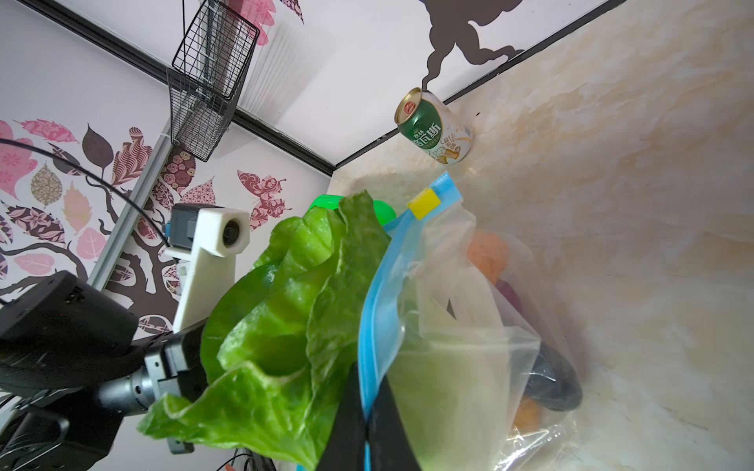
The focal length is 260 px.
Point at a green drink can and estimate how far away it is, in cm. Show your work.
Pixel: (433, 128)
Edges: (401, 100), (467, 153)
Size in the image = sqrt((467 - 401)**2 + (153 - 100)**2) = 85 px
True size ~ 12.1 cm
Distance = focal length * true size / size in the image = 260 * 12.1 / 85 = 37.0 cm
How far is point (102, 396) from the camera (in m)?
0.21
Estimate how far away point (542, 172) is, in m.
0.30
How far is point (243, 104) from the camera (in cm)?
77.1
